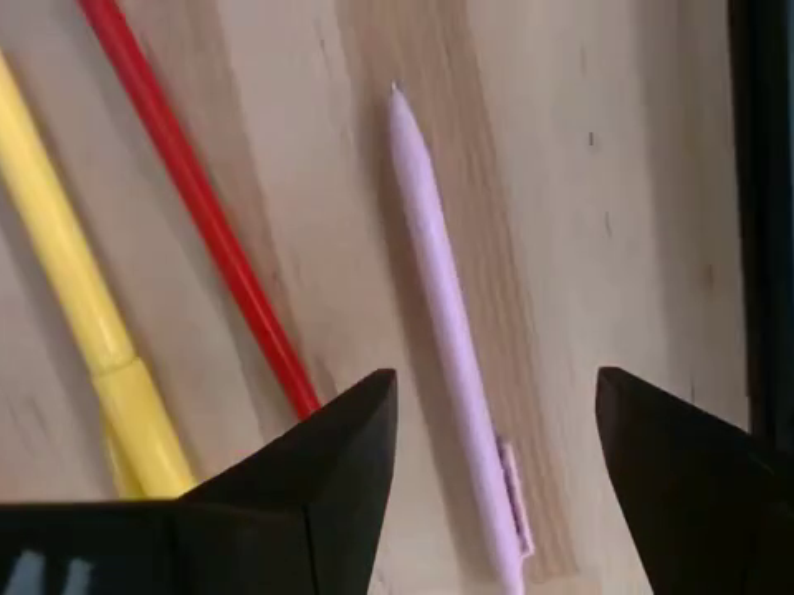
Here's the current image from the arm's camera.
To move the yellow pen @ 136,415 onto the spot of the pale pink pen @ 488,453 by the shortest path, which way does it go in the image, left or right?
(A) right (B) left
A
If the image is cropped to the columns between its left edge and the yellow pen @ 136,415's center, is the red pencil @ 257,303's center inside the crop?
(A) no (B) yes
A
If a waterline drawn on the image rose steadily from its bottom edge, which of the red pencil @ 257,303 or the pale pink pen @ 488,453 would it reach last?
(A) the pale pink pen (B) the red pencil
B
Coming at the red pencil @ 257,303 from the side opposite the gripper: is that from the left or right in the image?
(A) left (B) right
A
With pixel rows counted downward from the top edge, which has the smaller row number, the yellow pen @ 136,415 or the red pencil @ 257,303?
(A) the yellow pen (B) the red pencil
B
